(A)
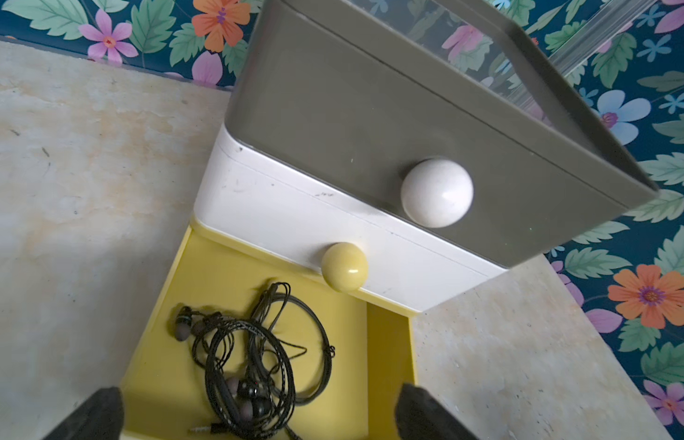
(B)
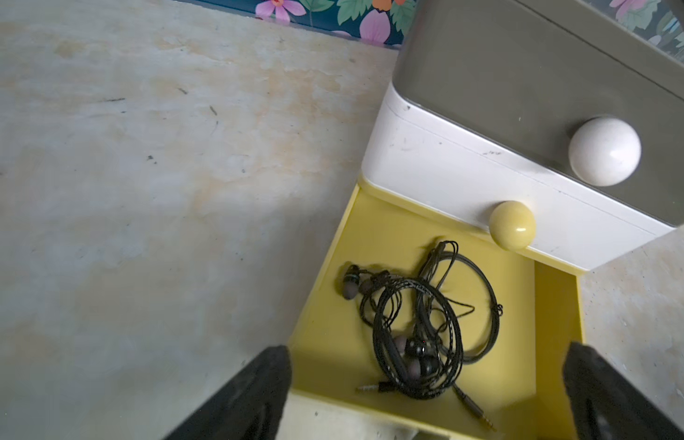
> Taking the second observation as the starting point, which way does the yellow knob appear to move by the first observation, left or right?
left
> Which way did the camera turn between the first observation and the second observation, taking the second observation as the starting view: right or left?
right
